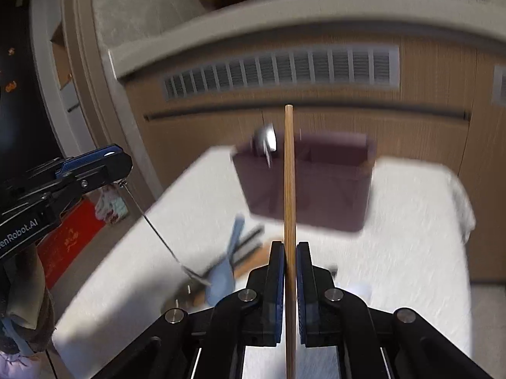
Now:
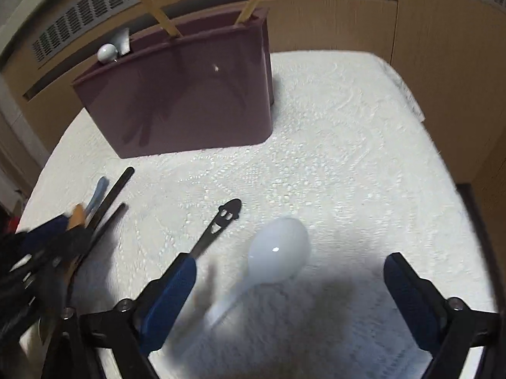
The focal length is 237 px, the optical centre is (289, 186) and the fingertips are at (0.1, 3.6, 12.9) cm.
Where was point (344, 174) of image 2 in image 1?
[400, 266]
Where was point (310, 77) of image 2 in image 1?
[395, 188]
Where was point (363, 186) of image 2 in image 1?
[409, 274]
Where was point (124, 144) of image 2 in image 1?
[255, 206]
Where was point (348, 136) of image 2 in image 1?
[410, 239]
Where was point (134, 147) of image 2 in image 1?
[264, 210]
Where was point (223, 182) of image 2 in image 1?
[327, 255]
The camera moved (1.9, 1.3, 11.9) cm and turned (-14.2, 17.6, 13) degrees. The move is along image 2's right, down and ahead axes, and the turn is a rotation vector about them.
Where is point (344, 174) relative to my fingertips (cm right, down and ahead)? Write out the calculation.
In image 1: (400, 266)
Lens distortion: too large to triangulate
Estimated depth ≈ 17.2 cm
Right of the camera = (x - centre x) * depth / focal length = (344 - 289) * 17.2 / 237 = 4.0 cm
Down from the camera = (y - centre y) * depth / focal length = (174 - 186) * 17.2 / 237 = -0.9 cm
From the fingertips = (right, down, depth) - fingertips = (4.0, -0.9, 17.2) - (0.1, 3.6, 12.9) = (3.9, -4.5, 4.3) cm
Between the fingers? no
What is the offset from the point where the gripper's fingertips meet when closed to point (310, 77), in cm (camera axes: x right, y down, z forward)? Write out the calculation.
In image 1: (395, 188)
Lens distortion: too large to triangulate
Estimated depth ≈ 26.2 cm
Right of the camera ≈ 2.6 cm
Down from the camera ≈ -13.1 cm
From the fingertips = (right, down, depth) - fingertips = (2.6, -13.1, 26.2) - (0.1, 3.6, 12.9) = (2.5, -16.7, 13.3) cm
Between the fingers? no
